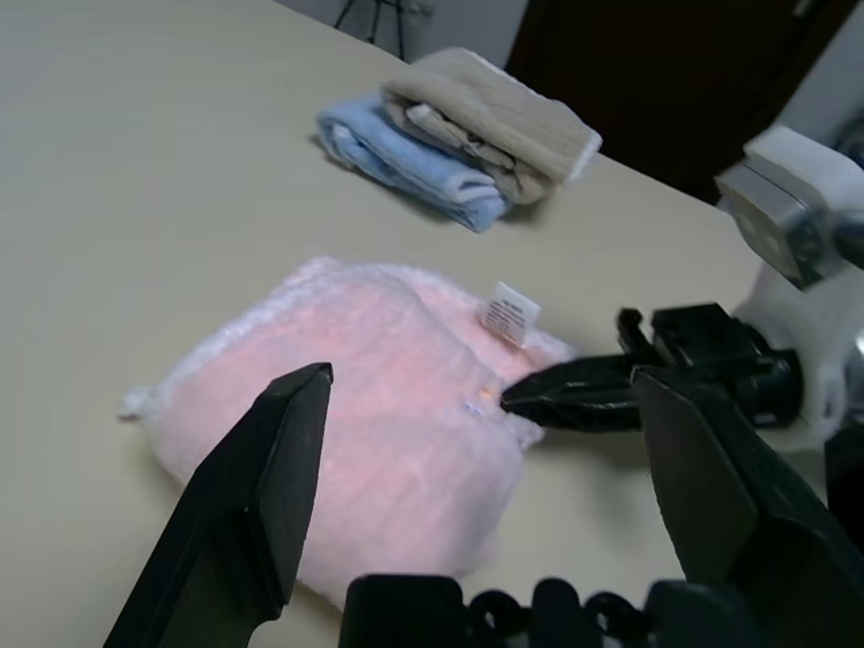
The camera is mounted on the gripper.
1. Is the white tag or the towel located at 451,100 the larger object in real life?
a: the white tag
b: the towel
b
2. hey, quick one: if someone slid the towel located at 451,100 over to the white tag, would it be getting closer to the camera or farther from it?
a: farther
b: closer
b
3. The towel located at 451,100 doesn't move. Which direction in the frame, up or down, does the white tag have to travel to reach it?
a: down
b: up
b
